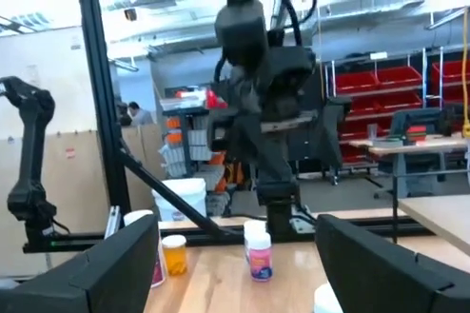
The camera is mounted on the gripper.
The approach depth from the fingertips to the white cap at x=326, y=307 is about 11cm.
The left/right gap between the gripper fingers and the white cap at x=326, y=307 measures 9cm to the right.
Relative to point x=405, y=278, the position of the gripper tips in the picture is higher.
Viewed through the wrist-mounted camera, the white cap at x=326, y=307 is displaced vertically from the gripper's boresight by 15cm down.
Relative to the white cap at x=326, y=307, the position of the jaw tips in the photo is higher.
